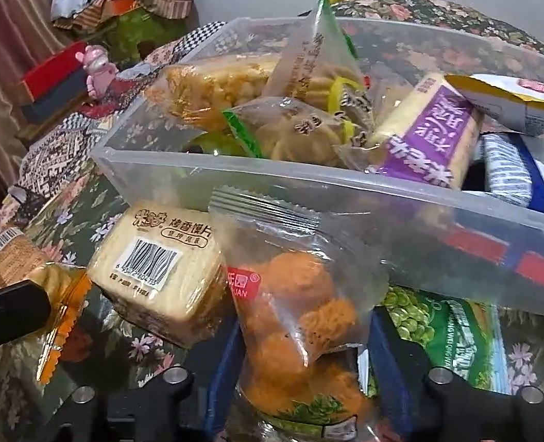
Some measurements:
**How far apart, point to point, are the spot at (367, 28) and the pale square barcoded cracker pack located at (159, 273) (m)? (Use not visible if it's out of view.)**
0.196 m

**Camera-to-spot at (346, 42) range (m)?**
0.134 m

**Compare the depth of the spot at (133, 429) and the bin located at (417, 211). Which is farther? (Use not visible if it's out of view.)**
the bin located at (417, 211)

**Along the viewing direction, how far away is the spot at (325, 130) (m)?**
0.120 m

